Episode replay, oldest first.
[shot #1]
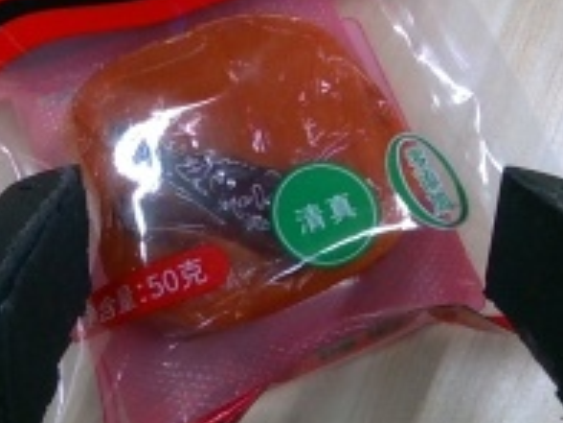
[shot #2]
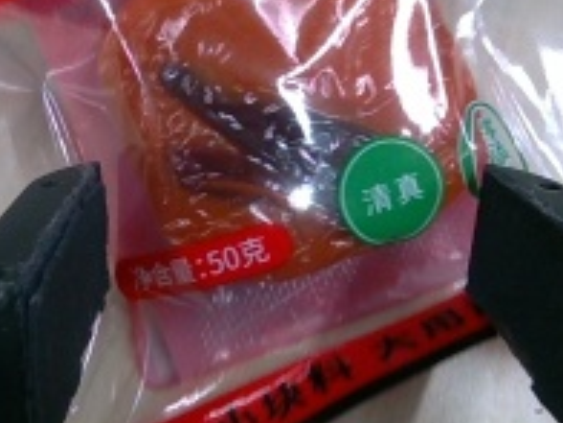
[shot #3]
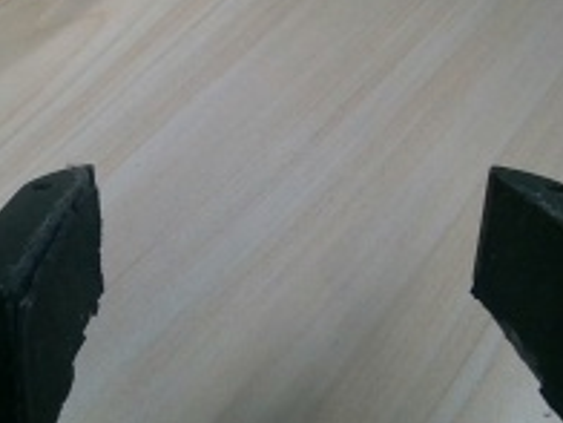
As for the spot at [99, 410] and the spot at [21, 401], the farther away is the spot at [99, 410].
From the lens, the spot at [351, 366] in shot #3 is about 15.4 centimeters away.
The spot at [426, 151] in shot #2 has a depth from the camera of 9.1 centimeters.
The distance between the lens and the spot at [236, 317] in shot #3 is 15.8 centimeters.
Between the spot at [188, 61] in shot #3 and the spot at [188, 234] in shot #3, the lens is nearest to the spot at [188, 234] in shot #3.
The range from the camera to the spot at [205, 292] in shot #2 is 9.6 centimeters.
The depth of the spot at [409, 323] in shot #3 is 15.9 centimeters.
